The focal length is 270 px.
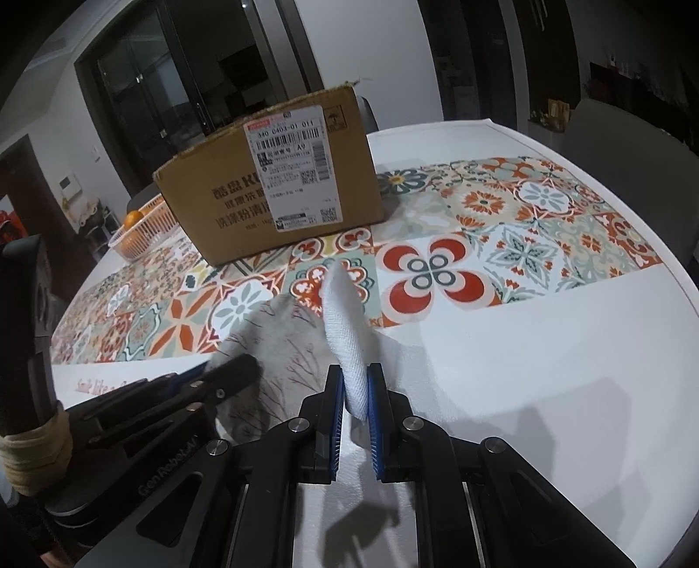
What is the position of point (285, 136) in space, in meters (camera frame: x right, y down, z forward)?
(-0.060, -0.146, 0.203)

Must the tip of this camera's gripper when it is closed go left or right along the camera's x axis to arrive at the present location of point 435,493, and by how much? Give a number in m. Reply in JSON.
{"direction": "right", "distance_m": 0.018}

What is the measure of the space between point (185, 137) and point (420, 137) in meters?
3.246

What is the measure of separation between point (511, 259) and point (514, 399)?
125mm

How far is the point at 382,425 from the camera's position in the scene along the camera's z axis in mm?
76

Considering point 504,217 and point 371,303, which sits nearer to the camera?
point 371,303

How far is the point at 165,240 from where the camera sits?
0.483 m

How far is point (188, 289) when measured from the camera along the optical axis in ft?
0.998

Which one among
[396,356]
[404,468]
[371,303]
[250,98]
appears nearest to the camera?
[404,468]

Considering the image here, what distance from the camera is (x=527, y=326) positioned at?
160mm

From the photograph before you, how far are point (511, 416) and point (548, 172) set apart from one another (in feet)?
1.203

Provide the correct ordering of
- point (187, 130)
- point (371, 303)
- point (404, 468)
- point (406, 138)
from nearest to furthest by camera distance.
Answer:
1. point (404, 468)
2. point (371, 303)
3. point (406, 138)
4. point (187, 130)

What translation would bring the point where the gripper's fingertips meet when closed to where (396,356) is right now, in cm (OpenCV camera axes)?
(2.7, 0.0, 4.6)

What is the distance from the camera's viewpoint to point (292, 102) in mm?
179

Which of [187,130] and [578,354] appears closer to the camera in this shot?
[578,354]

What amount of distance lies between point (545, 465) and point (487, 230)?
8.29 inches

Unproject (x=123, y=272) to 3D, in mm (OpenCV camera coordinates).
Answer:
(-551, -69, 468)

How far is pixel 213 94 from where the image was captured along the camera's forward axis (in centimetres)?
244.7

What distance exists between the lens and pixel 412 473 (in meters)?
0.064

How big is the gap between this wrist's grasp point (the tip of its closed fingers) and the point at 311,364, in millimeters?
37

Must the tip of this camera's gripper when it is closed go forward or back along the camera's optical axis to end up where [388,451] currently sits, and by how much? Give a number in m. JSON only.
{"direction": "back", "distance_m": 0.061}

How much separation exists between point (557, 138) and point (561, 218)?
2.140 metres

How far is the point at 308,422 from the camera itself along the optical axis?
7.6cm

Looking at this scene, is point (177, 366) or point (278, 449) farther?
point (177, 366)

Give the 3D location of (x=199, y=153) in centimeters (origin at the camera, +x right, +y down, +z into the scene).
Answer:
(-14.9, -14.4, 20.2)

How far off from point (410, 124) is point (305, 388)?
148.4 cm

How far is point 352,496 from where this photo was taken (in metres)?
0.121
